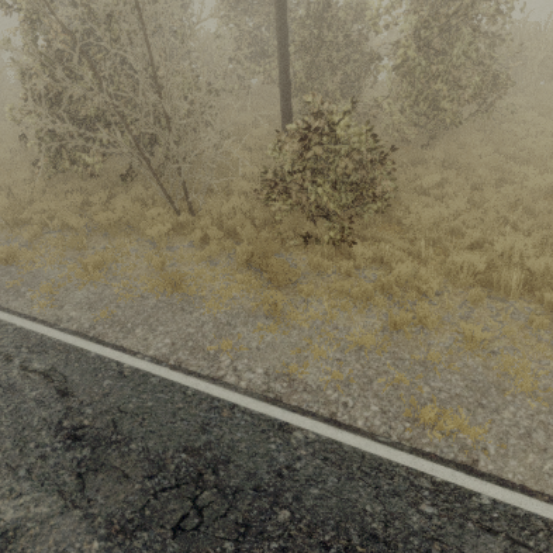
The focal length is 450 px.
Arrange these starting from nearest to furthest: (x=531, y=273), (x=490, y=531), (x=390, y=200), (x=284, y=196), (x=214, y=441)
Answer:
(x=490, y=531) → (x=214, y=441) → (x=531, y=273) → (x=284, y=196) → (x=390, y=200)

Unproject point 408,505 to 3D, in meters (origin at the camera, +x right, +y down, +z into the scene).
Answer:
(1.44, 2.53, 5.02)

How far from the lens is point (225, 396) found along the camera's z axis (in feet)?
21.0

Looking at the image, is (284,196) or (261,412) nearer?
(261,412)

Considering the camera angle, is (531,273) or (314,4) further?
(314,4)

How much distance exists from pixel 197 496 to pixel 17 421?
3035mm

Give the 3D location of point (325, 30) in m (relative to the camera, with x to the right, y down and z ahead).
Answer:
(1.24, -6.36, 11.76)

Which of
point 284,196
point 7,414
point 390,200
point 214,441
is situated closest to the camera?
point 214,441

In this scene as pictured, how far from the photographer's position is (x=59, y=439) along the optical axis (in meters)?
6.00

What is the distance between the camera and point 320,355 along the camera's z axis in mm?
7013

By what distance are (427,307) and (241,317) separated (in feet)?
10.1

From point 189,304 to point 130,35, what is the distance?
611 cm

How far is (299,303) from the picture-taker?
800 centimetres

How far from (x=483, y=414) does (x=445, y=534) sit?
5.87ft

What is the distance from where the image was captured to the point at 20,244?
10.6 m

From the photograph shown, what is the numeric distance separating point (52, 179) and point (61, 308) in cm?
594

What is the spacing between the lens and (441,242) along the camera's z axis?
9.08 metres

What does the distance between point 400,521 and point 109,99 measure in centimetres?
859

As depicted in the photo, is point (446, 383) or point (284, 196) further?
point (284, 196)

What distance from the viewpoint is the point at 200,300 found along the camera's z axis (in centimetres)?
832

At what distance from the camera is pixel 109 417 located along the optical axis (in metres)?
6.24

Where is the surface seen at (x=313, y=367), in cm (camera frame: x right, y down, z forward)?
(54, 139, 686)

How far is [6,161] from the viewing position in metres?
13.8
